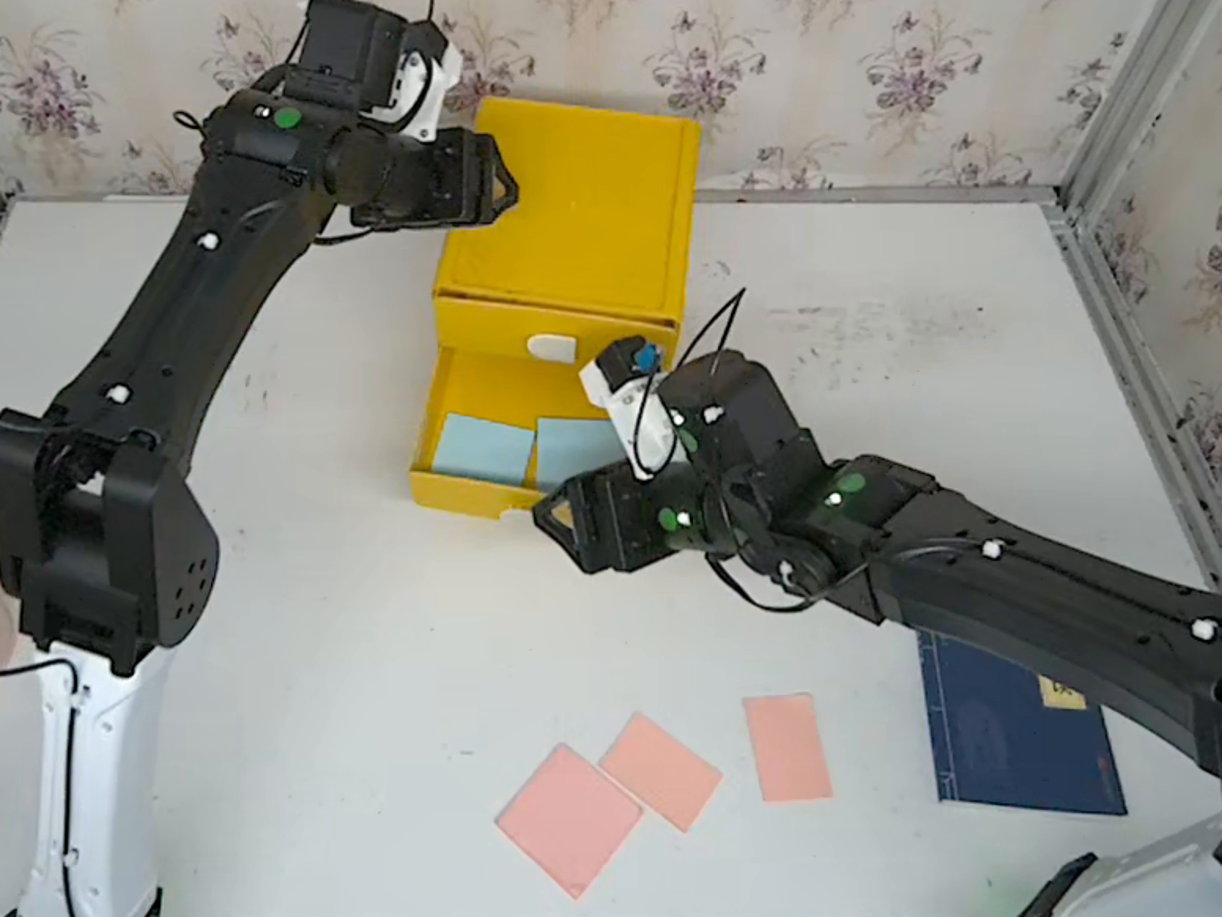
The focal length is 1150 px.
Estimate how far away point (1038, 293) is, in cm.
117.2
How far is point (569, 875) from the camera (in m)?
0.810
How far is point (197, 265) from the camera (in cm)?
59.5
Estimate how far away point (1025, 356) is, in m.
1.123
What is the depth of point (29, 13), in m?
1.094
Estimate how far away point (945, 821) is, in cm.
83.5
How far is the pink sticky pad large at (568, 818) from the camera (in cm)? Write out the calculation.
Opposite edges: (527, 859), (609, 777)
Real size ≈ 8.1 cm
Size in the image = √((609 − 527)² + (859 − 777)²) = 116 px
Distance from the camera = focal length × real size ÷ size in the image = 1150 × 8.1 ÷ 116 = 80.3 cm
